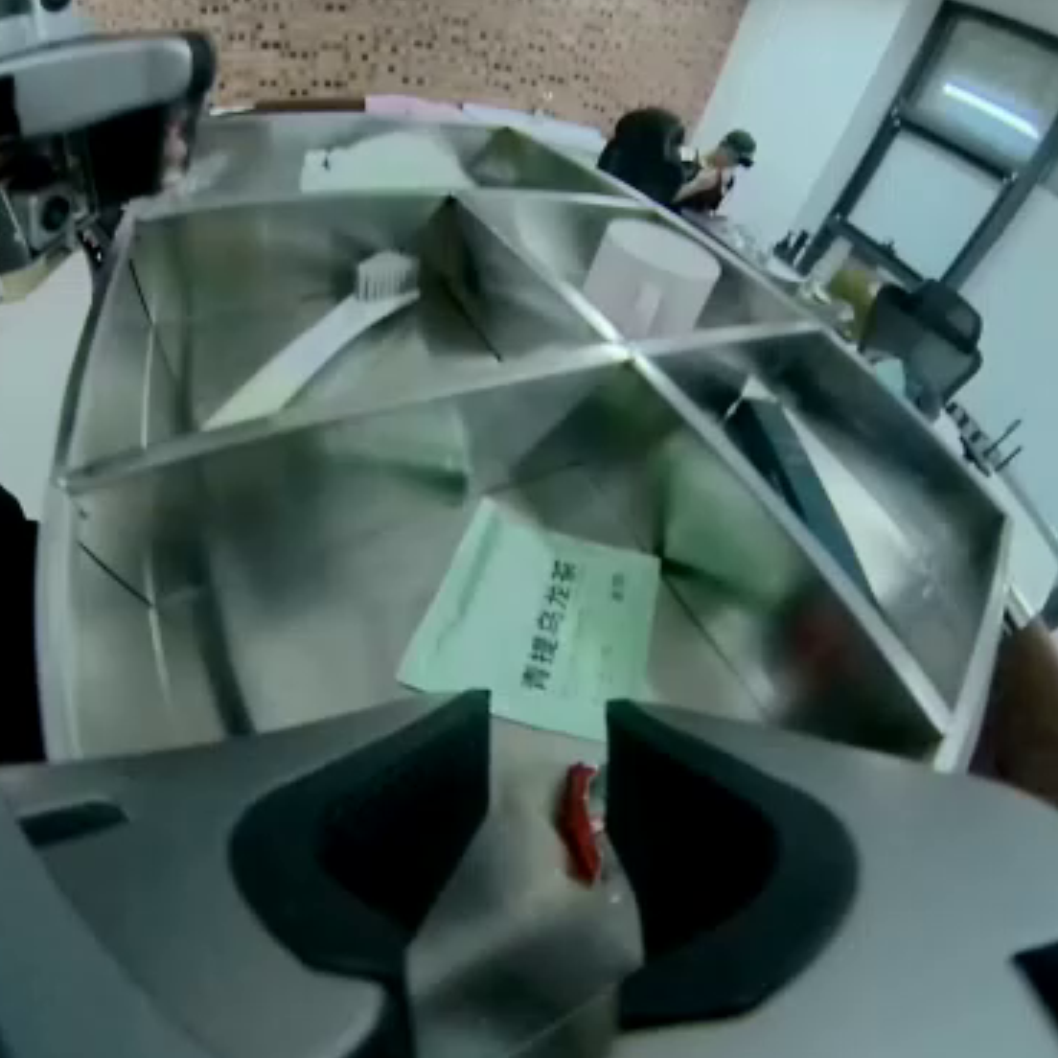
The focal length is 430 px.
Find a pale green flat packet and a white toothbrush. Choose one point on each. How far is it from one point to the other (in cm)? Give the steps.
Pale green flat packet: pixel (533, 619), depth ≈ 16.5 cm
White toothbrush: pixel (329, 332), depth ≈ 22.8 cm
Difference across the image ≈ 18.5 cm
Depth difference = 22.8 − 16.5 = 6.3 cm
Straight-line distance = √(difference across the image² + depth difference²) = √(18.5² + 6.3²) = 19.5 cm
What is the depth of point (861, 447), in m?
0.288
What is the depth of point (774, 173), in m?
2.187
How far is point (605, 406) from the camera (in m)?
0.195
